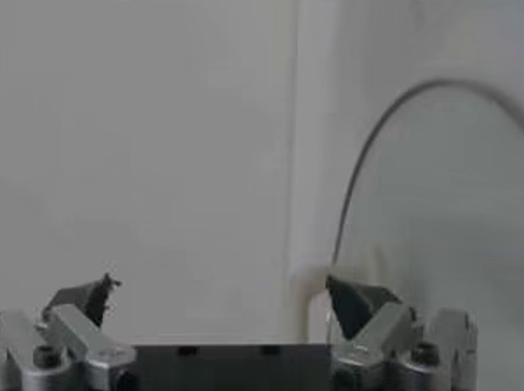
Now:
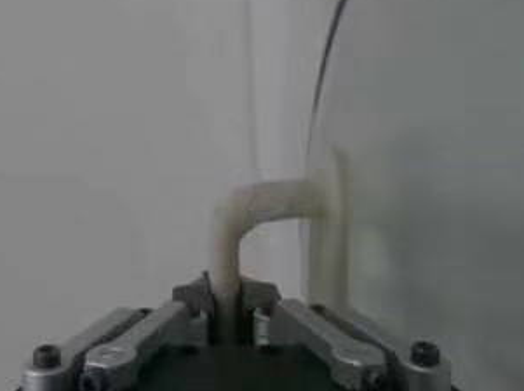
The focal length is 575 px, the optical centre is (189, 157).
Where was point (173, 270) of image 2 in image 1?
[204, 323]
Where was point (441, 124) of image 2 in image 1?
[439, 229]
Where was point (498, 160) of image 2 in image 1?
[474, 260]
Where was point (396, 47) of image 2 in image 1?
[412, 168]
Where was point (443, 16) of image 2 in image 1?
[445, 155]
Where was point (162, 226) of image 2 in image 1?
[199, 284]
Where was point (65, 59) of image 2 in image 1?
[133, 132]
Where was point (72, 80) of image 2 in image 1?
[137, 150]
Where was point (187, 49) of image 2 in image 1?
[236, 134]
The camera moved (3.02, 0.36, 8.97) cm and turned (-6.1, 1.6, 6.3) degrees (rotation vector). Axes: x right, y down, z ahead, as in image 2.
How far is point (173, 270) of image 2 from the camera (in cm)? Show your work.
Same point in image 1: (204, 323)
Lens distortion: small
With the camera's turn undone = (204, 323) rotated by (6.1, -1.6, -6.3) degrees = (202, 257)
Parallax in x = 202 - 173 = 29 px
Pixels from centre = 202 - 189 = 13 px
Depth = (focal length * move right - pixels from centre * move ahead) / parallax = (575 * 3.02 - 13 * 8.97) / 29 = (1736.5 - 116.61) / 29 = 1619.89 / 29 = 55.9 cm
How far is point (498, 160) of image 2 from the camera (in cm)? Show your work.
Same point in image 1: (474, 260)
Lens distortion: small
With the camera's turn undone = (474, 260) rotated by (6.1, -1.6, -6.3) degrees = (457, 167)
Parallax in x = 457 - 498 = -41 px
Pixels from centre = 457 - 189 = 268 px
Depth = (focal length * move right - pixels from centre * move ahead) / parallax = (575 * 3.02 - 268 * 8.97) / (-41) = (1736.5 - 2403.96) / (-41) = -667.46 / (-41) = 16.3 cm
